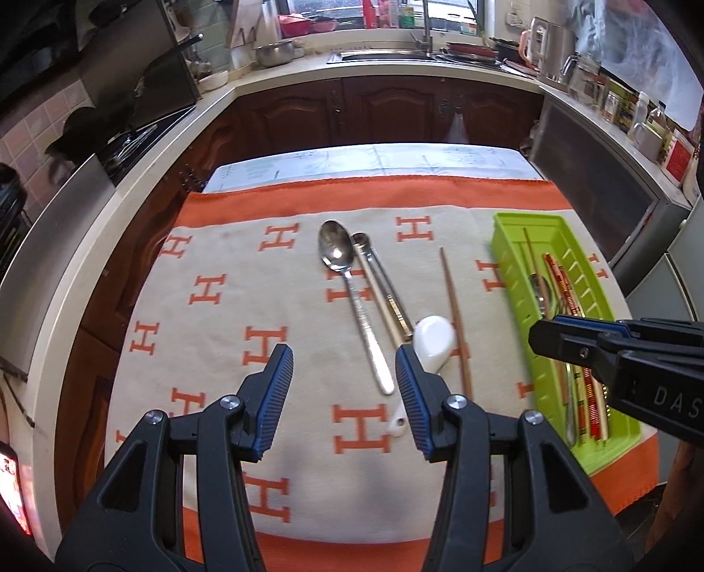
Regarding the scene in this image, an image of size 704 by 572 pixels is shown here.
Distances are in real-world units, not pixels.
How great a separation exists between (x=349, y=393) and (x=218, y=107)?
0.731 metres

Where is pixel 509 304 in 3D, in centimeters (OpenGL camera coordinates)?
(17.1, -2.9, -24.3)

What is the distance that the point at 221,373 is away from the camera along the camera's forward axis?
22.9 cm

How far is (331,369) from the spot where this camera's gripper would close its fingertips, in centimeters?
10.7

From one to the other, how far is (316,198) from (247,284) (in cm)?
15.8

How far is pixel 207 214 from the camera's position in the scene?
373 mm

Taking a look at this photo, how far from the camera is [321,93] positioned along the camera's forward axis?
68.6cm

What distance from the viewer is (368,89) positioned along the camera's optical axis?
2.229 ft

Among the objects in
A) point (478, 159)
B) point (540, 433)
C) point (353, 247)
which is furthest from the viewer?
point (478, 159)

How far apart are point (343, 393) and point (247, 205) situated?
29.7 centimetres

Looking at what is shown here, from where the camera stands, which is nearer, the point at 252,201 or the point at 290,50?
the point at 252,201

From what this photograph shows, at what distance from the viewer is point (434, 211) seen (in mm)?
332

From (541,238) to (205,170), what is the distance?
0.692 metres

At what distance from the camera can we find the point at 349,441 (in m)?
0.187

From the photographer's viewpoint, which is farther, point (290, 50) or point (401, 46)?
point (401, 46)

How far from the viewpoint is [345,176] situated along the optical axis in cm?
40.6

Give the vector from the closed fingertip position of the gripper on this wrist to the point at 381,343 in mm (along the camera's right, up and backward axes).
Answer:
(33, -25, -105)

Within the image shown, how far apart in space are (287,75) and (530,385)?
89.3 centimetres

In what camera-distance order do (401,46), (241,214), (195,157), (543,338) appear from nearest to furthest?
(543,338)
(241,214)
(195,157)
(401,46)

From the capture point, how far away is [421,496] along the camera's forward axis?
151 millimetres

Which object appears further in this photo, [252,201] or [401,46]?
[401,46]

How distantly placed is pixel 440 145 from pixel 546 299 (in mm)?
360

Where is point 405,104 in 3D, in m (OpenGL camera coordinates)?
(0.192, 0.545, -0.718)

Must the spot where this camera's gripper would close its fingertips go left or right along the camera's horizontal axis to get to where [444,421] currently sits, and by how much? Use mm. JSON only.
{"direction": "right", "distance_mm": 29}

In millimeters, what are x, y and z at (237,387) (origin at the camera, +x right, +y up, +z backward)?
(-98, -102, -220)

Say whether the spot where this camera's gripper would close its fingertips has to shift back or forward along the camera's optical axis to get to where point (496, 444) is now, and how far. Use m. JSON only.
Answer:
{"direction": "back", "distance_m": 0.073}

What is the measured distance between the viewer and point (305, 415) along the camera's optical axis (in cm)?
20.3
